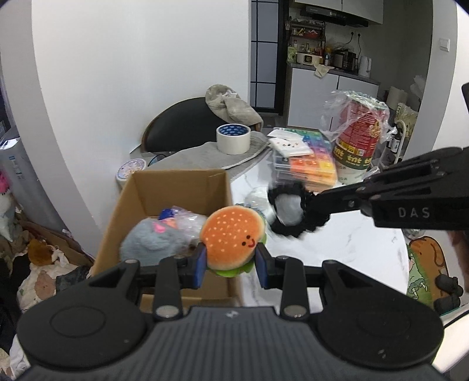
As the crow flies, the cardboard box at x=202, y=192 to the tape roll at x=233, y=138 is 0.210 meters.
Of the cardboard box at x=202, y=192 and the tape roll at x=233, y=138, the one farther from the camera is the tape roll.
The true width of the tape roll at x=233, y=138 is 0.082 meters.
The estimated depth of the grey plush toy at x=152, y=241 from the camera is 0.222 meters.
